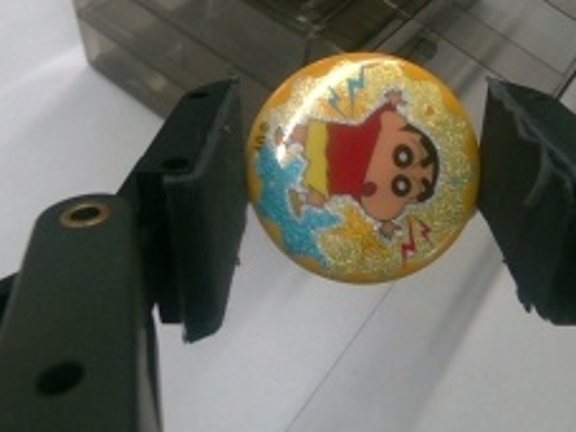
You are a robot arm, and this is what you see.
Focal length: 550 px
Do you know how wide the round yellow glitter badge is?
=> My estimate is 3.9 cm.
